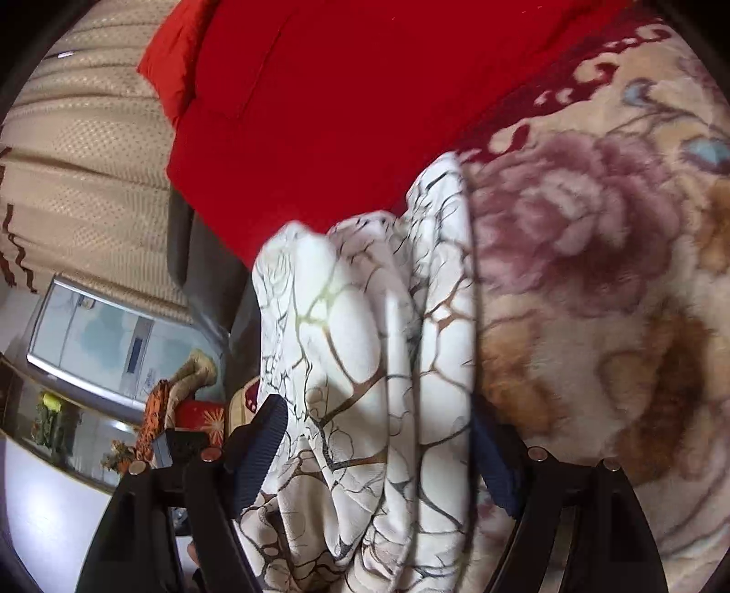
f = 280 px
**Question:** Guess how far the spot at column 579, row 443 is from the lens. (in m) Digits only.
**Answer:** 0.073

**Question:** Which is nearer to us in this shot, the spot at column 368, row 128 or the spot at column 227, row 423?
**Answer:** spot at column 368, row 128

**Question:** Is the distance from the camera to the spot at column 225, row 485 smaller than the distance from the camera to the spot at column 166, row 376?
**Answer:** Yes

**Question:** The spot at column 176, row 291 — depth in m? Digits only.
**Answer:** 1.023

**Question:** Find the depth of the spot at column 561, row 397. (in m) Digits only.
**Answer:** 0.086

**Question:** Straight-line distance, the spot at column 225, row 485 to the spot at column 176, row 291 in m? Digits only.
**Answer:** 1.260

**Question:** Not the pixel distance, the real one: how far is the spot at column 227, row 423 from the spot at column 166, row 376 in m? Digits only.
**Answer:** 0.547

